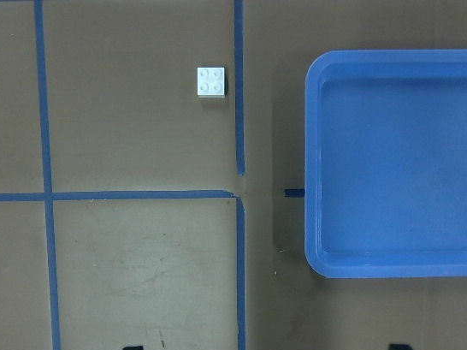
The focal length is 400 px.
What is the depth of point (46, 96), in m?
0.485
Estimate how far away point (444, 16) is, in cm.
47.8
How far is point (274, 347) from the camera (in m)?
0.518
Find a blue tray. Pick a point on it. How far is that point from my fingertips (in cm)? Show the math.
Where the fingertips would meet: at (268, 349), depth: about 16.0 cm
Blue tray: at (407, 126), depth: about 48.9 cm
Ahead = object depth - fingertip depth = 48.9 - 16.0 = 32.9 cm
Right of the fingertips: about 19.7 cm
Down from the fingertips: about -15.7 cm
Straight-line distance = sqrt(ahead^2 + right^2 + down^2) = sqrt(32.9^2 + 19.7^2 + (-15.7)^2) = 41.4 cm
